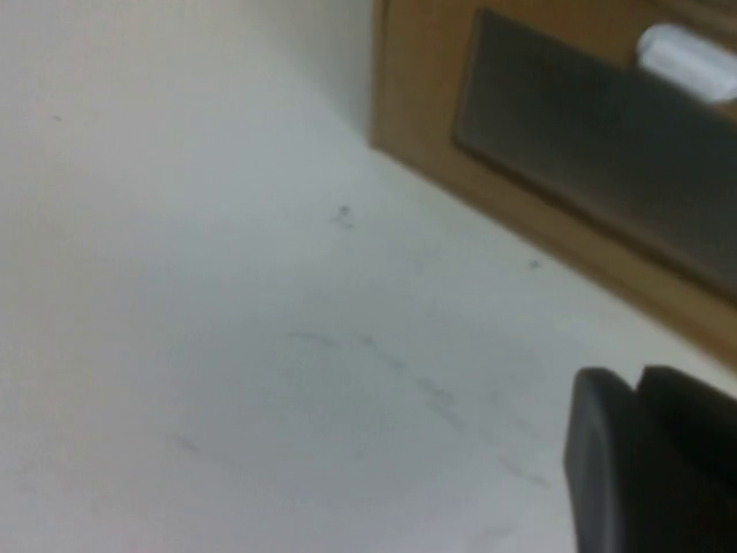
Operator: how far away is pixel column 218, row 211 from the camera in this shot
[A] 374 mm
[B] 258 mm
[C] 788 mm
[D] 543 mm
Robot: A
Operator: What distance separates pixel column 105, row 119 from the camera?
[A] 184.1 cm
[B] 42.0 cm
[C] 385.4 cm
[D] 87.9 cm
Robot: B
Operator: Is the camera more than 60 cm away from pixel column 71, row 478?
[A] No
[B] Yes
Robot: A
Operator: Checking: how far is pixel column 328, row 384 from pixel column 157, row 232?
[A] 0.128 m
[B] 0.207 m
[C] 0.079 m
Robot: A
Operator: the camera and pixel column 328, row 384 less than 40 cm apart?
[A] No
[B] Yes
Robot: B
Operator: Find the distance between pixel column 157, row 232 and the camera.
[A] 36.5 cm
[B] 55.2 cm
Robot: A
